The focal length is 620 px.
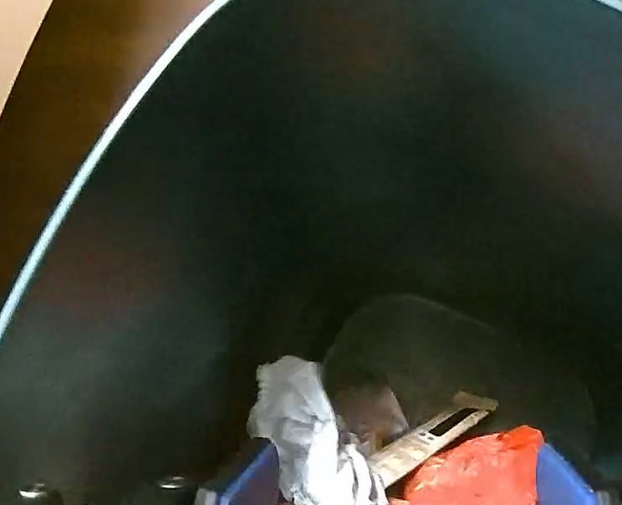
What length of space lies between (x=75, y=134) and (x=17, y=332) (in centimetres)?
48.5

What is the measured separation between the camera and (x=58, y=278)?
132mm

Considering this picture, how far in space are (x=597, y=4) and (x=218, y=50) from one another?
0.090 metres

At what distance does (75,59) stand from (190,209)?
1.809 feet

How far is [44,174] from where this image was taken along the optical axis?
0.528 meters

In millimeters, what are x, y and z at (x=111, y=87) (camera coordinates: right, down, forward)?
(-208, -170, 610)

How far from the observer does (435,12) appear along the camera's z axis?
0.506ft

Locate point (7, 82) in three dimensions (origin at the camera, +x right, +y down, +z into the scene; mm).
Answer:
(-186, -104, 339)

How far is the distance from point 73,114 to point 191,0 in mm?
244

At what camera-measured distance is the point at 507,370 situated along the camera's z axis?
347mm

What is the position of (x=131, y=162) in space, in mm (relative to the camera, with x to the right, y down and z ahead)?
(-42, -21, 141)

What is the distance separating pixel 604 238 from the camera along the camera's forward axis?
0.210 metres

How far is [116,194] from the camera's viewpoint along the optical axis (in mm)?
141

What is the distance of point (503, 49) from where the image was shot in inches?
6.17

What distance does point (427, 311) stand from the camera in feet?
1.178

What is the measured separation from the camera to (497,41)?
0.508ft
